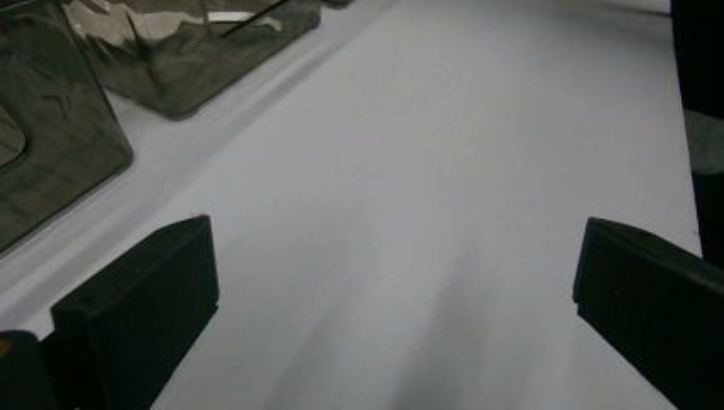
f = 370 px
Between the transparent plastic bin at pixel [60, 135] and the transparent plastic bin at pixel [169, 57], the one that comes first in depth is the transparent plastic bin at pixel [60, 135].
